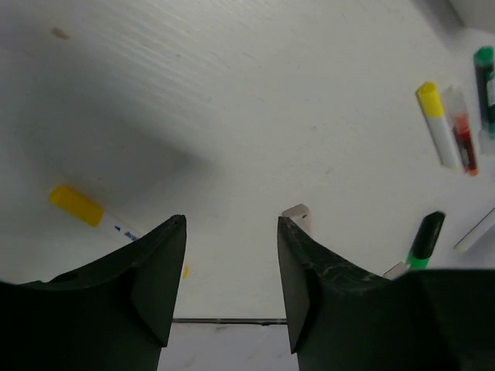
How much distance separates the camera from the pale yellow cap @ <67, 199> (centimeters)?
~17.6 centimeters
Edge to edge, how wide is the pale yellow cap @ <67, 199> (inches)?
~0.5 inches
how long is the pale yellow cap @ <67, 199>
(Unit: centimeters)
~3.3 centimeters
